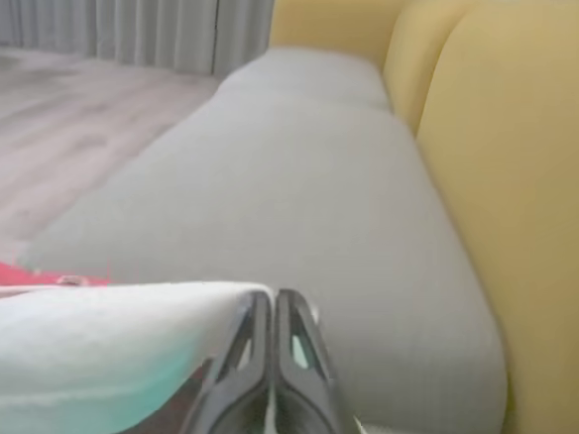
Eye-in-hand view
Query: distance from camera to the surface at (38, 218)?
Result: About 132 cm from the camera.
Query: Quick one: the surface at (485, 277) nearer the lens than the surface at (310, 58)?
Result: yes
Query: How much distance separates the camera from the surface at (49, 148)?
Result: The camera is 182 cm from the surface at (49, 148).
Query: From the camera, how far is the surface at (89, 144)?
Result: It's about 193 cm away.
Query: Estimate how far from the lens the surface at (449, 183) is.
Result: 99 cm or so.
